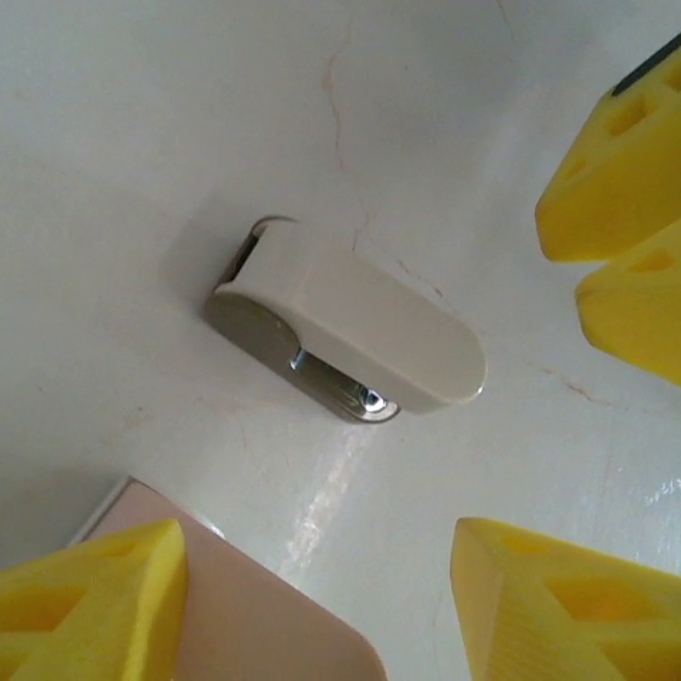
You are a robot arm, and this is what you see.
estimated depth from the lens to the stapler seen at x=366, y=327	13 cm
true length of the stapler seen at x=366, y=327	6 cm
